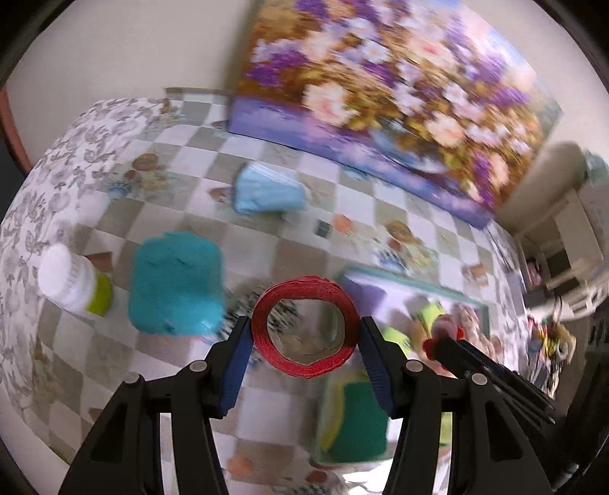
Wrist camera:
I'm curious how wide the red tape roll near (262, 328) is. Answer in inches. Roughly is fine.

About 2in, judging by the image.

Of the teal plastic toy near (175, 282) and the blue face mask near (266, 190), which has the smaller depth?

The teal plastic toy is nearer.

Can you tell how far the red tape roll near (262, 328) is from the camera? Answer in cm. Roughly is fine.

Close to 11cm.

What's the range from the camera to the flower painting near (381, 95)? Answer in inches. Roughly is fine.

Roughly 11in.

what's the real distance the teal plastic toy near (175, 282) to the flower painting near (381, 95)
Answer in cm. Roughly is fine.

The distance is about 37cm.

